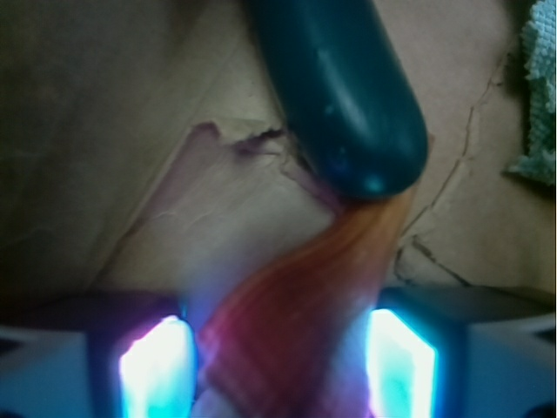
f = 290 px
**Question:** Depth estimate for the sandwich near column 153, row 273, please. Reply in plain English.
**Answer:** I can't find the sandwich in this picture.

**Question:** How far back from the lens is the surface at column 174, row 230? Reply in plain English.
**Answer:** 6.3 cm from the camera.

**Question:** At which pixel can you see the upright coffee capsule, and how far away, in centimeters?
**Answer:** I don't see the upright coffee capsule anywhere in the frame.

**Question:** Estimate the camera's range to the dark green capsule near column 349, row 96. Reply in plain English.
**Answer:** Roughly 5.6 cm.

